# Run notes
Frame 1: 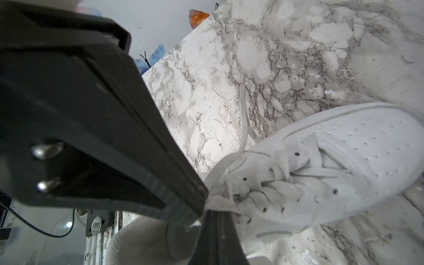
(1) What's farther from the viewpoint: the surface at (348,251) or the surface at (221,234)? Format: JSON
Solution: {"value": "surface at (348,251)"}
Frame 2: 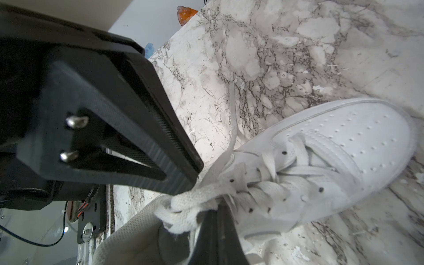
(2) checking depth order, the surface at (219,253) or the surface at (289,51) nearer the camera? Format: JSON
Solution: {"value": "surface at (219,253)"}
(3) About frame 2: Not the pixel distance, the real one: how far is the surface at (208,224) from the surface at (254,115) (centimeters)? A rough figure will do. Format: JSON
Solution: {"value_cm": 17}
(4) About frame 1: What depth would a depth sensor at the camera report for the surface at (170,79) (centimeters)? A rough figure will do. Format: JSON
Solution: {"value_cm": 36}
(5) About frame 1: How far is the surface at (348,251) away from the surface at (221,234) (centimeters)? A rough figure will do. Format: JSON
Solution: {"value_cm": 15}
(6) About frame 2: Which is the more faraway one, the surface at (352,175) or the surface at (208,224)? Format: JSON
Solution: {"value": "surface at (352,175)"}
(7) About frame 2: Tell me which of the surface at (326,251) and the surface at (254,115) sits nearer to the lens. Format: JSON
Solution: {"value": "surface at (326,251)"}
